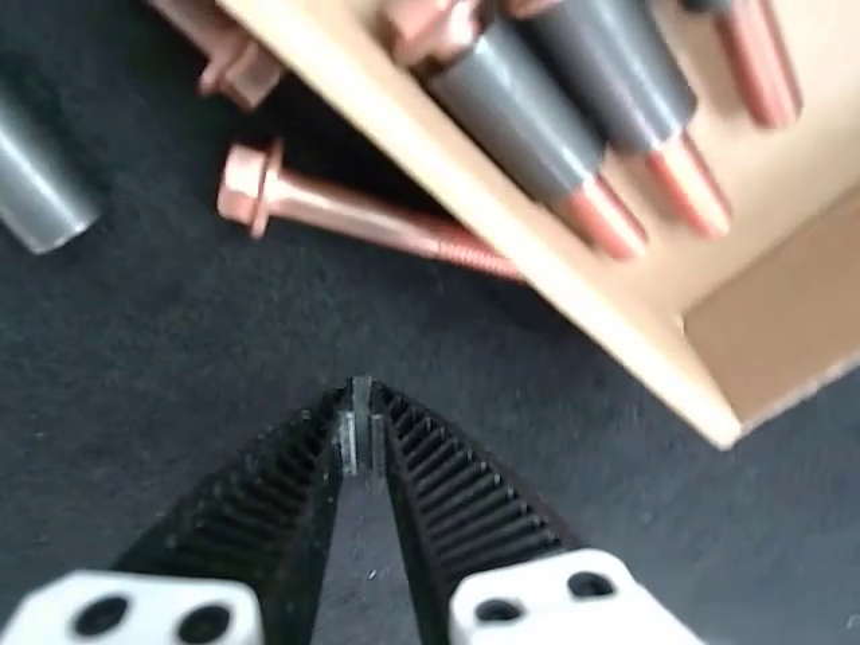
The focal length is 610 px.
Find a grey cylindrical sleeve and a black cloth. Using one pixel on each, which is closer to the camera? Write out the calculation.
Grey cylindrical sleeve: at (497, 90), depth ≈ 11.7 cm
Black cloth: at (165, 336), depth ≈ 15.0 cm
Compare the depths: 11.7 < 15.0
Answer: grey cylindrical sleeve
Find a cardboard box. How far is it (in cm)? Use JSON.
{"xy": [733, 325], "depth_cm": 14.9}
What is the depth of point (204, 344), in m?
0.15
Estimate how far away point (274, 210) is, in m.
0.13
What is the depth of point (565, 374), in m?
0.15
